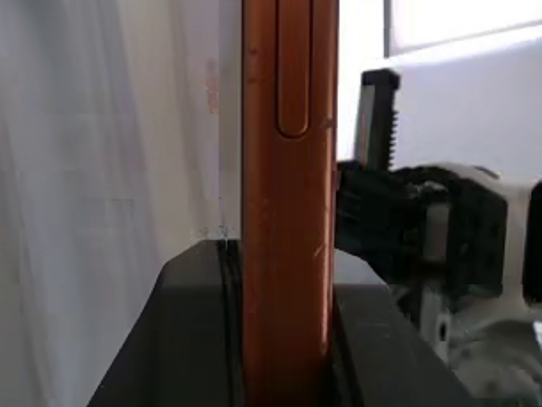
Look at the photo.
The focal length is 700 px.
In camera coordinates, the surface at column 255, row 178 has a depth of 6.7 cm.
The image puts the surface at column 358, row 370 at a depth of 6.7 cm.
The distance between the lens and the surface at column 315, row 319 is 6.9 cm.
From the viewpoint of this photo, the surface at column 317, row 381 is 6.9 cm away.
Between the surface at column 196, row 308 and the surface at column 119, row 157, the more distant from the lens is the surface at column 119, row 157.
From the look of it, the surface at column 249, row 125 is 6.7 cm from the camera.
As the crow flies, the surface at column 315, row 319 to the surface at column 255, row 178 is 1.5 cm.
